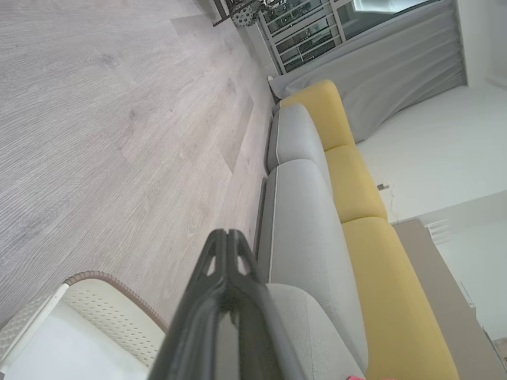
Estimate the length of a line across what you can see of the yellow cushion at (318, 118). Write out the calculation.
Real size ~ 64.7 cm
Edges: (304, 88), (332, 148)
Size in the image = sqrt((332 - 304)**2 + (148 - 88)**2) = 66 px
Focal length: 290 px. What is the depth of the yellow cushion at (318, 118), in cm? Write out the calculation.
Depth = focal length * real size / size in the image = 290 * 64.7 / 66 = 284.3 cm
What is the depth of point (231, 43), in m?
2.333
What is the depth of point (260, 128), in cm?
225.8
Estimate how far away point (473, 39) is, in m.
2.914
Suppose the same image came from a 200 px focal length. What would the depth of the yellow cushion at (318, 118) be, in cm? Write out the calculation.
Depth = focal length * real size / size in the image = 200 * 64.7 / 66 = 196.1 cm
